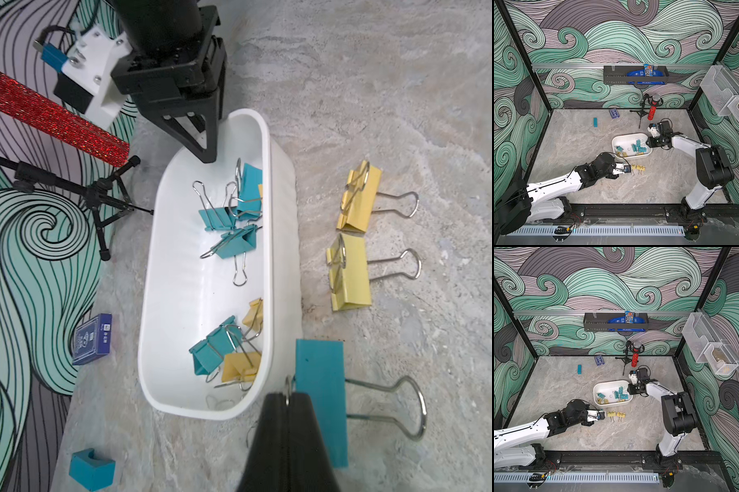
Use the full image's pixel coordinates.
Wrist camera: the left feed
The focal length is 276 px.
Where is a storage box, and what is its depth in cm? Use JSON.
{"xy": [174, 272], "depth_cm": 30.8}
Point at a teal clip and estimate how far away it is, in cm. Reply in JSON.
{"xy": [321, 400], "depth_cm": 12.0}
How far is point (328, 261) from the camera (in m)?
0.234
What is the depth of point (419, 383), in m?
0.182
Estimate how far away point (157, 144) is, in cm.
50.9
